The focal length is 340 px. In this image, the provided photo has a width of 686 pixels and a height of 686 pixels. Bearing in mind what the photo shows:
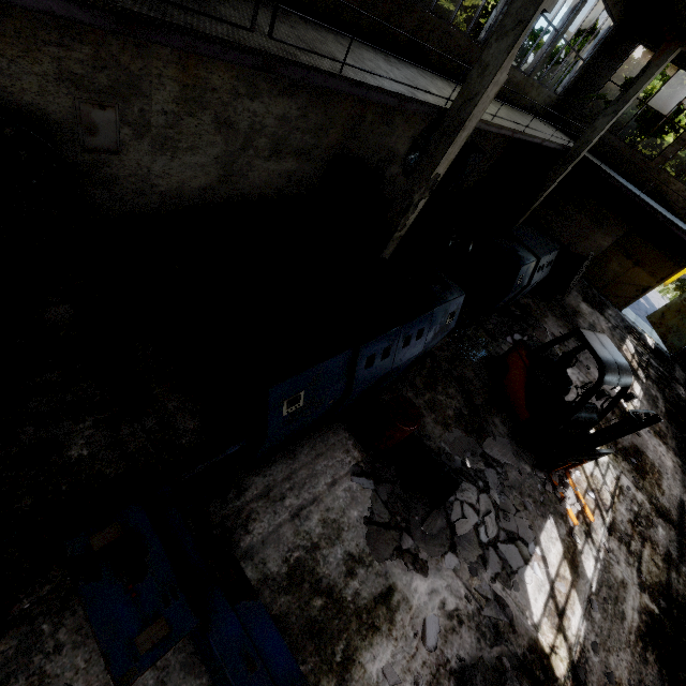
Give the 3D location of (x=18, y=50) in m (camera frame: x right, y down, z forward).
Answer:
(-4.14, -3.73, 4.38)

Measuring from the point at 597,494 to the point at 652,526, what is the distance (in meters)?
1.61

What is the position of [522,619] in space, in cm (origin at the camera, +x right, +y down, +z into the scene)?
(283, 435, 541)

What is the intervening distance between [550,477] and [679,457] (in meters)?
6.57

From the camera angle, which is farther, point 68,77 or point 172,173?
point 172,173

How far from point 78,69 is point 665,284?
34.6 meters

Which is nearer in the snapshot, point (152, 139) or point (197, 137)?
point (152, 139)

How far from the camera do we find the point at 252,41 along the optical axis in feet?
12.6

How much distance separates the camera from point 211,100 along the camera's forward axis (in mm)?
6273

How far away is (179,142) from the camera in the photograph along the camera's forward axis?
6.49 meters

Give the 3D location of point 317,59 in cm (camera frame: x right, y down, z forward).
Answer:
(-34, -380, 460)

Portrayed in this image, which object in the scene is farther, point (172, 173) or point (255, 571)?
point (172, 173)

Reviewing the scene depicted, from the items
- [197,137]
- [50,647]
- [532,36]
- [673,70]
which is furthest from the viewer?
[532,36]

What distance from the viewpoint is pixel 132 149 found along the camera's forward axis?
608cm

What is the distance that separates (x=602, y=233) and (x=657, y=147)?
6.45 metres

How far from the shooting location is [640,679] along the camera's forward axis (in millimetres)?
5637

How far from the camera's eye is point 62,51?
4629 mm

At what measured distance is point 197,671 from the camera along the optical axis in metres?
3.59

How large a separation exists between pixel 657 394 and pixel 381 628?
14.0 metres

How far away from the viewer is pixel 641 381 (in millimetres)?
12875

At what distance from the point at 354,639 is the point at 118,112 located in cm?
843

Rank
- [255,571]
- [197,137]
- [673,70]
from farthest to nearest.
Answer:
[673,70] → [197,137] → [255,571]

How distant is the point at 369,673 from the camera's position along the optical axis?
418 cm
